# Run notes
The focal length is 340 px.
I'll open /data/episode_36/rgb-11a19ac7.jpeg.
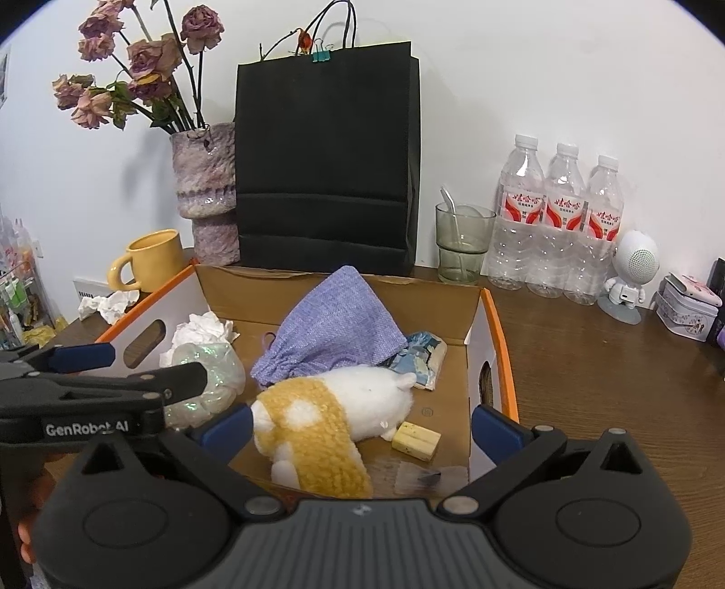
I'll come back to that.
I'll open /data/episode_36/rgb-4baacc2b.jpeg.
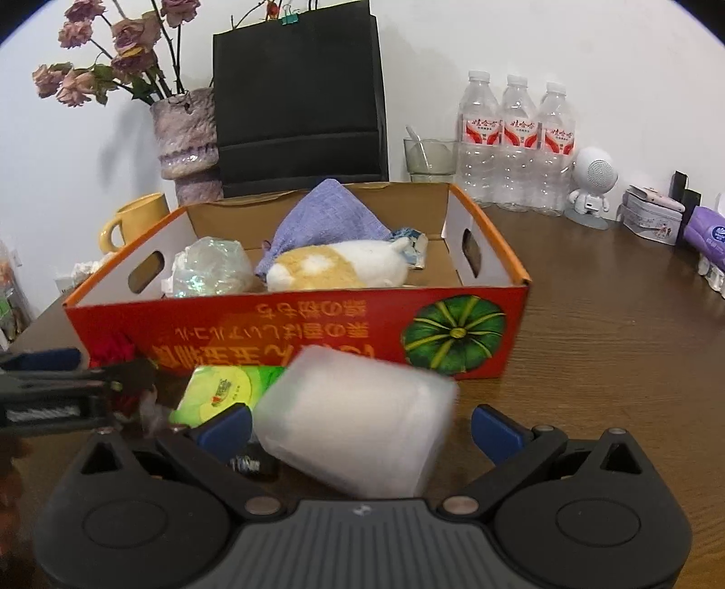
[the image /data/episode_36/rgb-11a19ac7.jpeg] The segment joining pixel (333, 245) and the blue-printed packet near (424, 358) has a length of 219 millimeters.
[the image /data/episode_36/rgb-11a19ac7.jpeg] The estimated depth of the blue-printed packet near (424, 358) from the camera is 303 millimeters.
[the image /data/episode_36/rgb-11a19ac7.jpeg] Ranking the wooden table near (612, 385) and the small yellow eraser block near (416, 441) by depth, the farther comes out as the wooden table.
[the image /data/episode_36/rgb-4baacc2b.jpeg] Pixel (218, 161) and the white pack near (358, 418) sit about 527 millimeters from each other.
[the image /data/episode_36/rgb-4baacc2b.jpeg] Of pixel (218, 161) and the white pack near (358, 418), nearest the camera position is the white pack near (358, 418).
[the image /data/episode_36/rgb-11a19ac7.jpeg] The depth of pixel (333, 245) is 444 millimeters.
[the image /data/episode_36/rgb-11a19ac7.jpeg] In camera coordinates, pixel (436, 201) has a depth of 483 millimeters.
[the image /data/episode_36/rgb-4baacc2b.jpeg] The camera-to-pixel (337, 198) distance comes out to 326 millimeters.
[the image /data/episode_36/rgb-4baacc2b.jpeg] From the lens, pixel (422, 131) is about 484 millimeters away.
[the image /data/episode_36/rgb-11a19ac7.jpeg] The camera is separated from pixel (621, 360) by 325 millimeters.
